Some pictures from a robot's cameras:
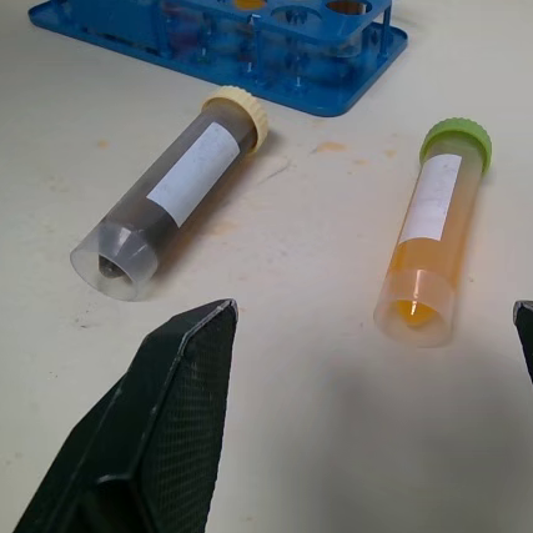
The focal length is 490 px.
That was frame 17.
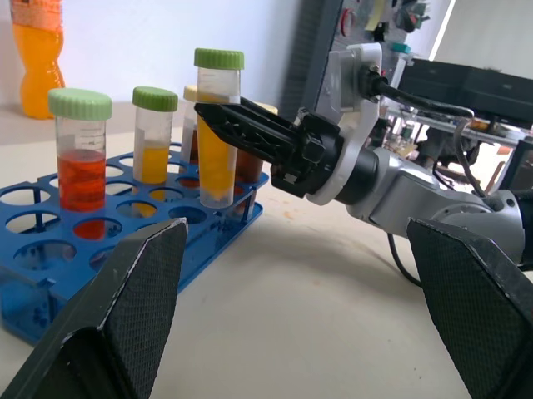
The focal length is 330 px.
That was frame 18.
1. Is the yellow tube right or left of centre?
left
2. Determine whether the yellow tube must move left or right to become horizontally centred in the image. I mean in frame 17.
left
